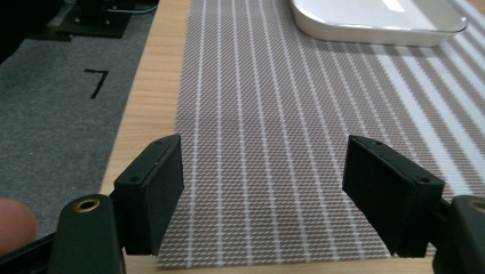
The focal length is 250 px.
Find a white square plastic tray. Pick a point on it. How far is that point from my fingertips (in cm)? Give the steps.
Where the fingertips would meet: pixel (263, 153), depth ≈ 11.4 cm
White square plastic tray: pixel (403, 31), depth ≈ 19.6 cm
Forward = object depth − fingertip depth = 19.6 − 11.4 = 8.2 cm
Right of the fingertips ≈ 11.8 cm
Down from the fingertips ≈ -9.2 cm
Total distance = √(forward² + right² + down²) = √(8.2² + 11.8² + (-9.2)²) = 17.1 cm
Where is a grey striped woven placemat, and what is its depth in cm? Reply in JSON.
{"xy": [284, 90], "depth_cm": 16.6}
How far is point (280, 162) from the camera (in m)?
0.134
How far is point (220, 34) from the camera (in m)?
0.194
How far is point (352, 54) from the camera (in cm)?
19.8
